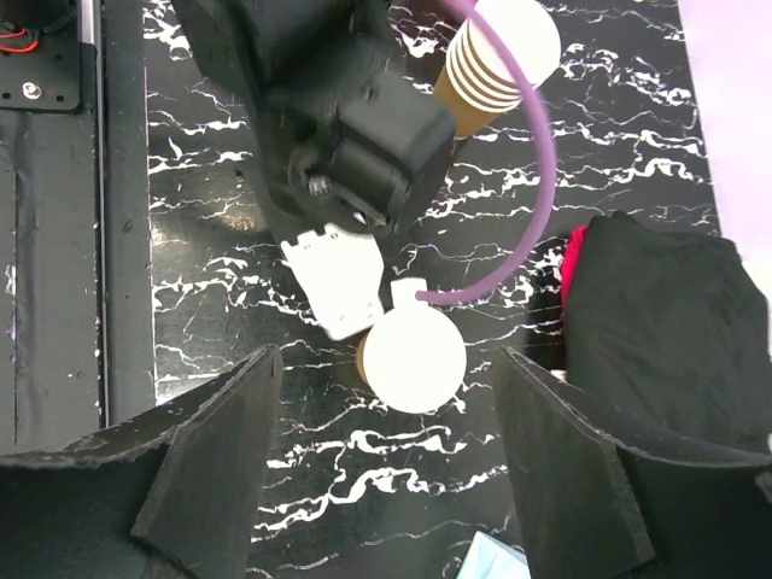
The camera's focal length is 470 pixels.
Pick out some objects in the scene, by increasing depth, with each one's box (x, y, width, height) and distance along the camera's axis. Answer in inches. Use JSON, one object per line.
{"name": "white paper cup", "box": [357, 299, 110, 115], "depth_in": 15.3}
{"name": "white paper cup", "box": [467, 0, 95, 89], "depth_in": 16.2}
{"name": "stack of paper cups", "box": [434, 0, 127, 138], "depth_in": 16.6}
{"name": "black cloth", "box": [566, 214, 206, 240], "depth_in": 20.1}
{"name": "red cloth", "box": [561, 226, 26, 85], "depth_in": 21.1}

